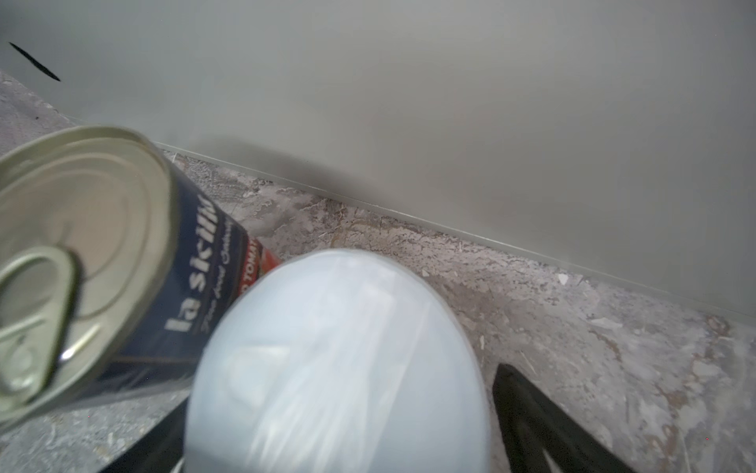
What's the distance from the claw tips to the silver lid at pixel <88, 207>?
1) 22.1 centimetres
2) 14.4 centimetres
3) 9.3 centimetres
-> 3) 9.3 centimetres
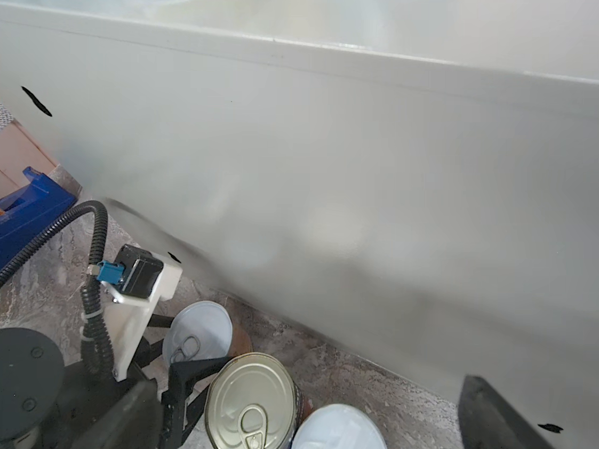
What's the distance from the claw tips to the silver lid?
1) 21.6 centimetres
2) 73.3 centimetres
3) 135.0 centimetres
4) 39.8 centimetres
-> 1) 21.6 centimetres
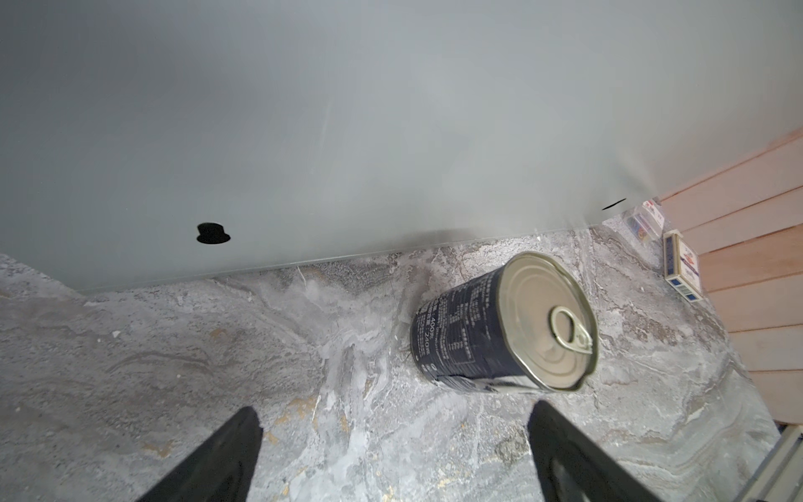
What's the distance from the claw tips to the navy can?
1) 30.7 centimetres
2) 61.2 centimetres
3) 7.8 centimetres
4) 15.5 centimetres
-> 3) 7.8 centimetres
